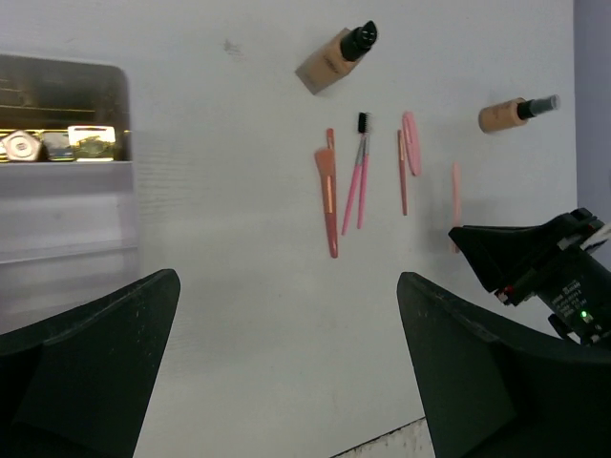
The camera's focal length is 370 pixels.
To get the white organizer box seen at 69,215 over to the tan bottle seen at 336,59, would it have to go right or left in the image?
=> Right
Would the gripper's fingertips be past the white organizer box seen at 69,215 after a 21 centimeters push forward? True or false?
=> True
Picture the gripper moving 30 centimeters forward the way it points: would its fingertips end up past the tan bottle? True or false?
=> True
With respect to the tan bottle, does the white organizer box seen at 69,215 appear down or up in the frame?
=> Down
